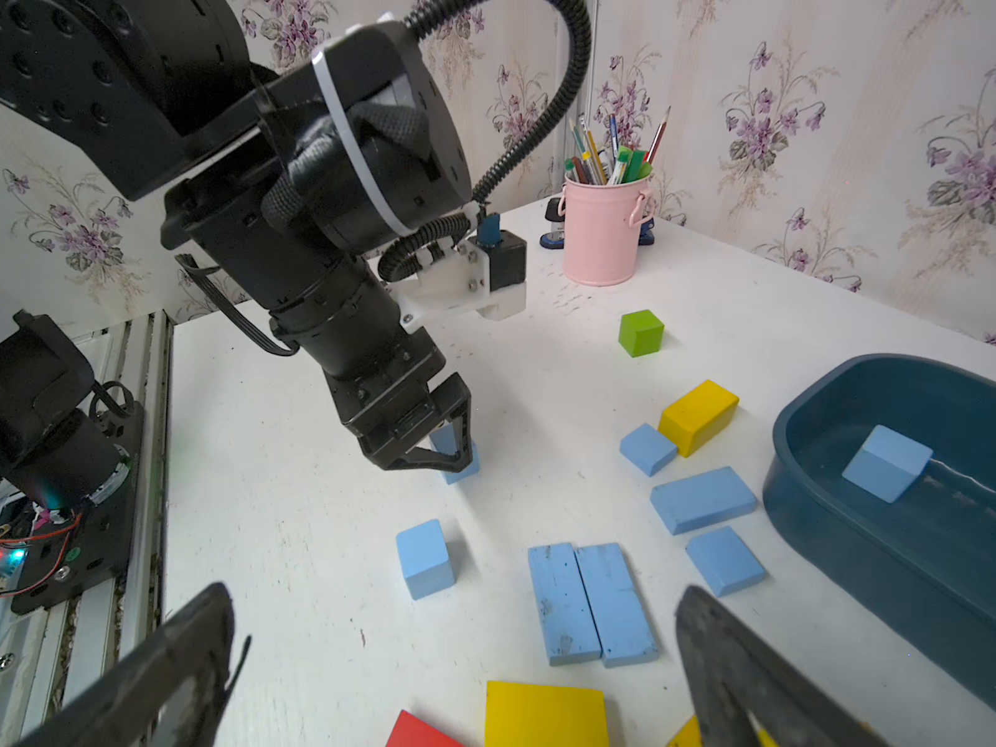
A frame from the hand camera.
* **the block near 567,624 from fingertips, gripper axes:** Right 6 centimeters, down 14 centimeters, forward 9 centimeters
* **the blue brick near 696,502 lateral offset from jaws:** Right 16 centimeters
* **claw tip to the small blue cube near 886,465 distance:** 34 centimeters
* **the blue brick near 696,502 along-axis offset from the gripper tips:** 16 centimeters
